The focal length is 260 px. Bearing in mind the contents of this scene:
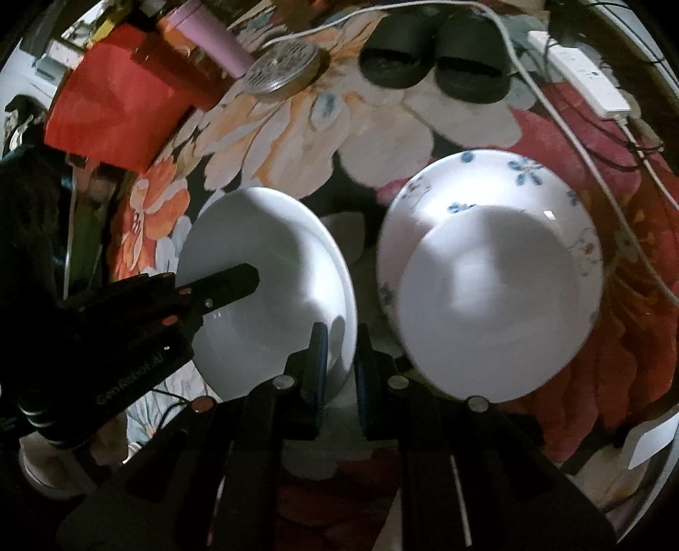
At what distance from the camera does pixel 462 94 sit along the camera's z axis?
223 mm

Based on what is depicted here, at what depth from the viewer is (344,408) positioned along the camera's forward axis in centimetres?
23.3

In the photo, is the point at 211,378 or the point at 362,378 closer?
the point at 362,378

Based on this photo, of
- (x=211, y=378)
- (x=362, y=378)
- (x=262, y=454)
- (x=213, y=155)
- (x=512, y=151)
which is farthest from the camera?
(x=213, y=155)

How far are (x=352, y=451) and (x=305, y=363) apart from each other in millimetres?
197

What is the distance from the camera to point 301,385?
0.081m

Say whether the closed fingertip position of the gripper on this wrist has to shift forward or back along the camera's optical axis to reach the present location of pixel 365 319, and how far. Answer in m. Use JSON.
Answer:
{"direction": "forward", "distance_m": 0.113}

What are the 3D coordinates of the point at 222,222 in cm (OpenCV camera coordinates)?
(-6.1, -2.6, 13.1)

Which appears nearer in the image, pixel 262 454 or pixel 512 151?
pixel 262 454

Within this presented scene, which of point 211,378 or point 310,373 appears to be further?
point 211,378

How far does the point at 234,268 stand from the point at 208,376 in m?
0.066

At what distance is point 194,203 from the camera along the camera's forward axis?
0.367 m

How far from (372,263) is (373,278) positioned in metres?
0.014

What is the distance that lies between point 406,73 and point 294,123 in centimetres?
16.4

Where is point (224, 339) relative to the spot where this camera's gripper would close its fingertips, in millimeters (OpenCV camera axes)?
(-70, 7, 20)

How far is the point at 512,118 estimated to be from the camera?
0.689ft

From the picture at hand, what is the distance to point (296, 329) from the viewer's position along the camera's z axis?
154 millimetres

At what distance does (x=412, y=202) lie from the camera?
198 mm

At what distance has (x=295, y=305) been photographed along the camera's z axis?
0.154 m

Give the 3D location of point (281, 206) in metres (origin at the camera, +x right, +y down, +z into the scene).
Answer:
(-0.025, -0.029, 0.117)

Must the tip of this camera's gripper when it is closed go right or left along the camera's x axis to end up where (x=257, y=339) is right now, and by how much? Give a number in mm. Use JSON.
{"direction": "left", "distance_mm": 49}

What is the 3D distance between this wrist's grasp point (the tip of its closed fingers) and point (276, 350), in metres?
0.046

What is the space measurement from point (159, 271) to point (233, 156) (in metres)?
0.234

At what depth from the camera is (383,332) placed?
23.3 cm

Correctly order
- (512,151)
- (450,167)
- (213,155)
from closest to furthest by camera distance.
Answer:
(450,167), (512,151), (213,155)

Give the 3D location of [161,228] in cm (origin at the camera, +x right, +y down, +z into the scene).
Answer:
(-31.7, -7.7, 39.8)

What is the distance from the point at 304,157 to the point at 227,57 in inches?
12.40
